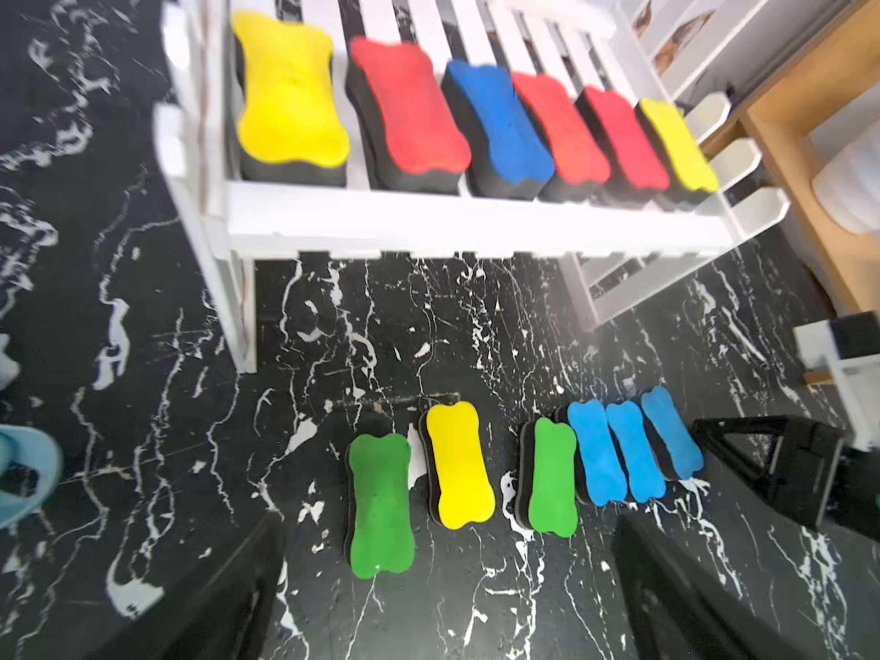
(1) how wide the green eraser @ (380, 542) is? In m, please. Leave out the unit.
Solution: 0.034
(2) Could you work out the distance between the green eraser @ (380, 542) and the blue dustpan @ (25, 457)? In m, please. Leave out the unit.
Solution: 0.164
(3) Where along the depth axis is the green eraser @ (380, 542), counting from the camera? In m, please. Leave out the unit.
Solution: 0.207
